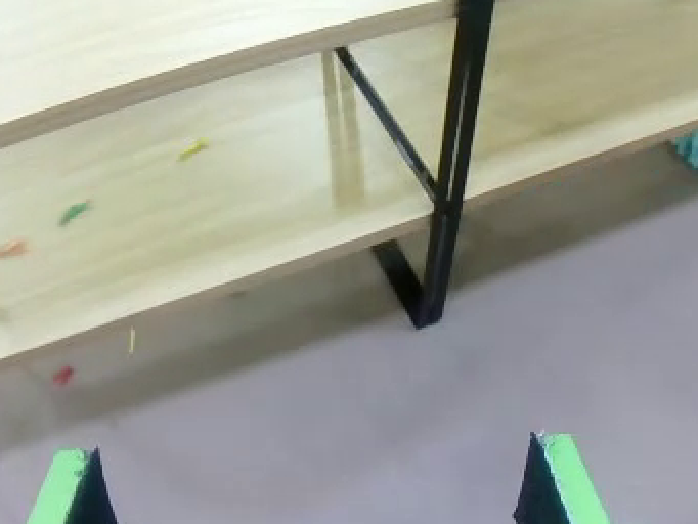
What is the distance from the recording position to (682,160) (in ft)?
2.48

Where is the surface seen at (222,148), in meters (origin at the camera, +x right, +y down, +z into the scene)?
(-0.095, -0.085, 0.547)

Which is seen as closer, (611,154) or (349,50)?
(611,154)

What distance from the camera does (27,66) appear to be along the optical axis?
336mm

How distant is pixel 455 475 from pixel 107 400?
11.66 inches

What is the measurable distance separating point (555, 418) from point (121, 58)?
44.5 centimetres

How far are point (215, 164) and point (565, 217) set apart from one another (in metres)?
0.36

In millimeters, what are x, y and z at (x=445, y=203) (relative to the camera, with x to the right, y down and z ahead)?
(65, -39, 501)

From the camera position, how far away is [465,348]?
0.63 m

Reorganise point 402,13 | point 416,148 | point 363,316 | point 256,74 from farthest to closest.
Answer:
point 363,316, point 256,74, point 416,148, point 402,13

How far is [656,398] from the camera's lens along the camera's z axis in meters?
0.60

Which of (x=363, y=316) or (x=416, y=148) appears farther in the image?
(x=363, y=316)

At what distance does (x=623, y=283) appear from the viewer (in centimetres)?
66.9

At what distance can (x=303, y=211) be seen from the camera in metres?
0.51

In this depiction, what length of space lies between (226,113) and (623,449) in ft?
1.39

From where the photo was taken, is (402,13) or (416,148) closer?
(402,13)

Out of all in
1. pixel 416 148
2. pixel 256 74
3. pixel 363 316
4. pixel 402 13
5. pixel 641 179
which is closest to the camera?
pixel 402 13

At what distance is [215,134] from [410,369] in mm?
251

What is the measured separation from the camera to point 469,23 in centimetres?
37.5

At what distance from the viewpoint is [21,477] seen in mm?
559

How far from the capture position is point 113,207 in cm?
51.4

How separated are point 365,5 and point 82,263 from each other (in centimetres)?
26.4

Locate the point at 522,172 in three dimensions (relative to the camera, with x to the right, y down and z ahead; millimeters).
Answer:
(128, -65, 532)
